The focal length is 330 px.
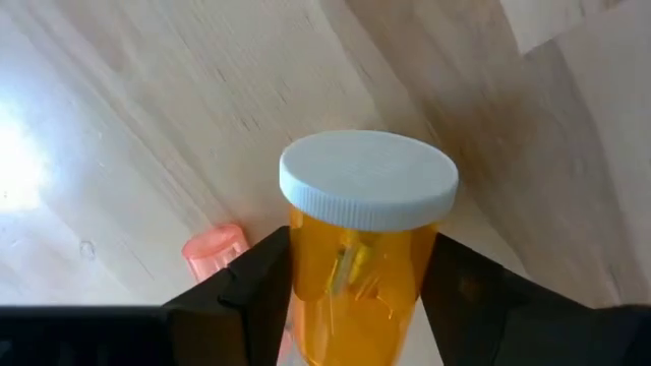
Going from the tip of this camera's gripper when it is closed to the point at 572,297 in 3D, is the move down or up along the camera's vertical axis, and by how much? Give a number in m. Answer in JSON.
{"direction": "down", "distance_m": 0.024}

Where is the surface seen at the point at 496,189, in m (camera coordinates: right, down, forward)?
(0.058, 0.001, 0.112)

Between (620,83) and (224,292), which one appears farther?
(620,83)

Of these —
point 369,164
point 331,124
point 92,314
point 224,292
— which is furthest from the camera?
point 331,124

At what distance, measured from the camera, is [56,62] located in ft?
0.371

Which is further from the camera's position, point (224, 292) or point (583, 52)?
point (583, 52)

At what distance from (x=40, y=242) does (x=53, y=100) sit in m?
0.068

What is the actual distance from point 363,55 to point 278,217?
0.212 feet

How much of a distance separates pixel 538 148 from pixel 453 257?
53mm

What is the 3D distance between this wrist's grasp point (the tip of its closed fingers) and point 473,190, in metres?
0.044

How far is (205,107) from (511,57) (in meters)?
0.098

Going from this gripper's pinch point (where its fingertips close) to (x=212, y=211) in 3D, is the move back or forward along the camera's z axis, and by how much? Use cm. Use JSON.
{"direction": "forward", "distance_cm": 1.8}

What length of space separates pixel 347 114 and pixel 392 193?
0.145 feet

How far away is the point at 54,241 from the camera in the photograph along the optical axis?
0.143m

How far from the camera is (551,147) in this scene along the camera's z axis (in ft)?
0.344

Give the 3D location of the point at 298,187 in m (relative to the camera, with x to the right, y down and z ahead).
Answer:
(-0.007, 0.000, 0.076)

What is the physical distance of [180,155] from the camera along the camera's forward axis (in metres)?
0.121

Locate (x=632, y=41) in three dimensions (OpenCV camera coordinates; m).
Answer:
(0.086, -0.041, 0.092)

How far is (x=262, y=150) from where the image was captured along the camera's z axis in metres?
0.116

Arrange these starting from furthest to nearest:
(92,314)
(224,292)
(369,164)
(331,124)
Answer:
(331,124)
(369,164)
(224,292)
(92,314)

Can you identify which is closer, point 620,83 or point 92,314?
point 92,314

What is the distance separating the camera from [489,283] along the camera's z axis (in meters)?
0.068

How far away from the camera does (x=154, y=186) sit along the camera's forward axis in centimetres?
12.7

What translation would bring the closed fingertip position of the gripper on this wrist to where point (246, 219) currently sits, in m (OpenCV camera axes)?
(-0.041, -0.006, 0.018)

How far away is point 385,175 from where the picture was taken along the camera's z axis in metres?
0.080

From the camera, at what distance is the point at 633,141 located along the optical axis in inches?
3.99

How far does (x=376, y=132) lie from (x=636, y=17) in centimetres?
7.6
